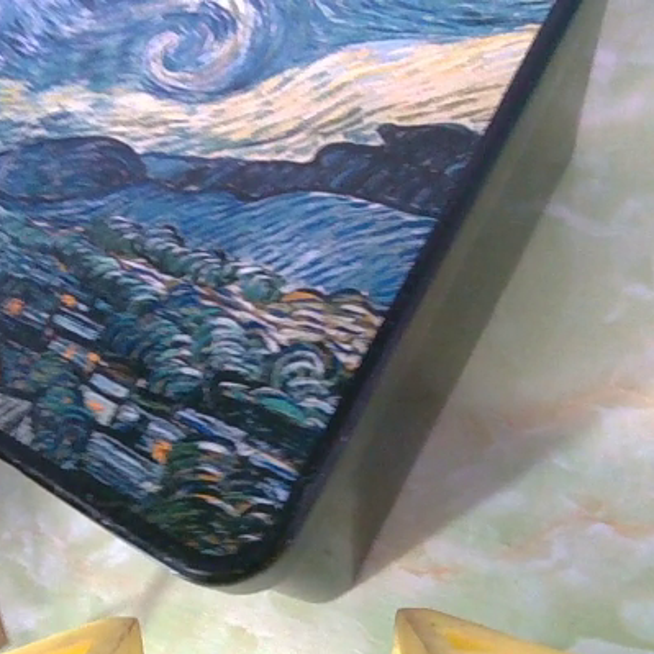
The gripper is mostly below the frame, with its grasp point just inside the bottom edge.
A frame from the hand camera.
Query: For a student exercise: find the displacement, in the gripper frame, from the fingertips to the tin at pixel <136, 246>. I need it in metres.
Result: The tin at pixel <136, 246> is 0.026 meters to the left, 0.044 meters up and 0.064 meters forward.
